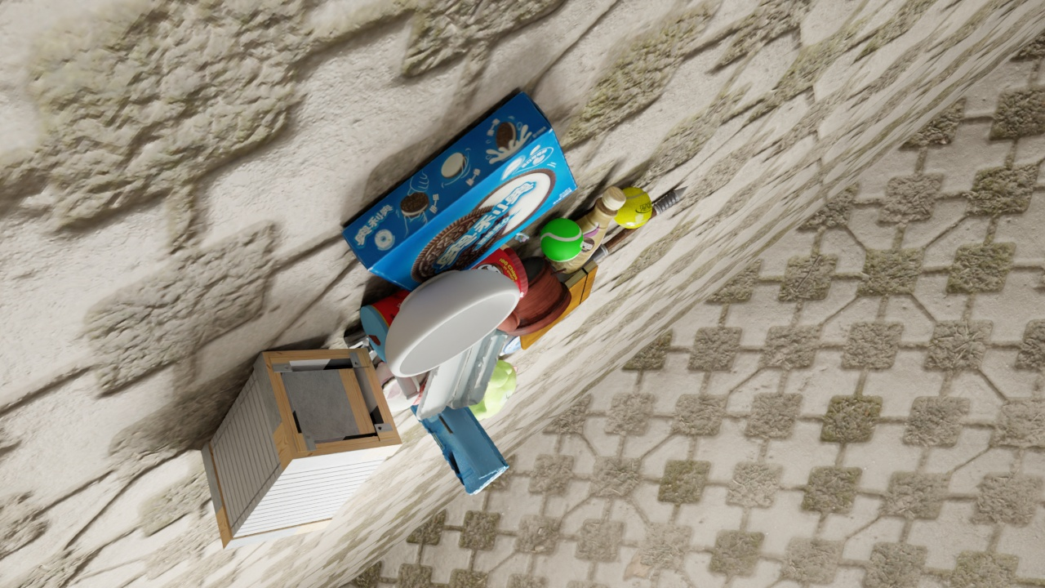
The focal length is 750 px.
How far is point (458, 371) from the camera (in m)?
1.218
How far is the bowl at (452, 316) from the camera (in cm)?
88.1
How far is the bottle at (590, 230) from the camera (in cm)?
116.1
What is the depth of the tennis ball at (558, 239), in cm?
111.3
